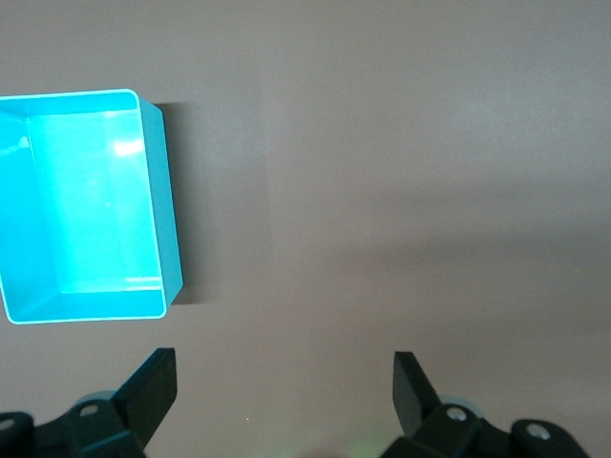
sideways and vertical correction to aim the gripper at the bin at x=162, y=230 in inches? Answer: Move 8.2in left and 1.3in up.
